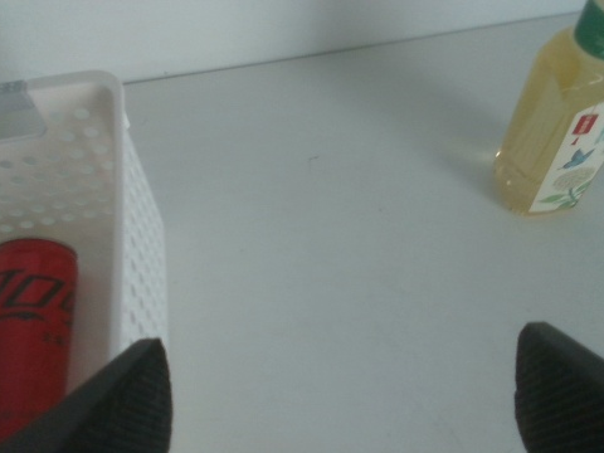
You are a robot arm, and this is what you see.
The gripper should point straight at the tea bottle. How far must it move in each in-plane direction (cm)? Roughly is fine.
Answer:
Right 14 cm, up 1 cm.
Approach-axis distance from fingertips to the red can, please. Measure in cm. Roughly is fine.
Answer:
About 18 cm.
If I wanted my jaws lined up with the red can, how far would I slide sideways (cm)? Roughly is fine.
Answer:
Left 18 cm.
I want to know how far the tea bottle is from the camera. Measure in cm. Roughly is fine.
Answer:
About 34 cm.
